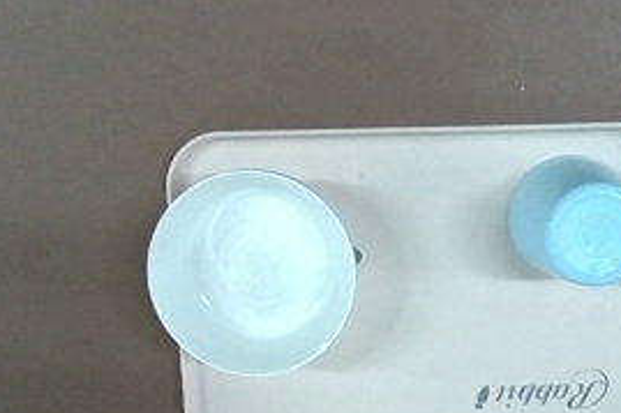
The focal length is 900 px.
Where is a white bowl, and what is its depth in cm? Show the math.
Location: (250, 268)
Endpoints: (146, 274), (356, 274)
Apparent span = 356 - 146 = 210 px
True span ≈ 12.2 cm
Depth = focal length × true span / apparent span = 900 × 12.2 / 210 = 52.3 cm
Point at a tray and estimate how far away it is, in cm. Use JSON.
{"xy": [409, 400], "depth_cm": 58.9}
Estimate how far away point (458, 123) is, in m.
0.547
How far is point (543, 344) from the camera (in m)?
0.579
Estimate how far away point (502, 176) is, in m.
0.554
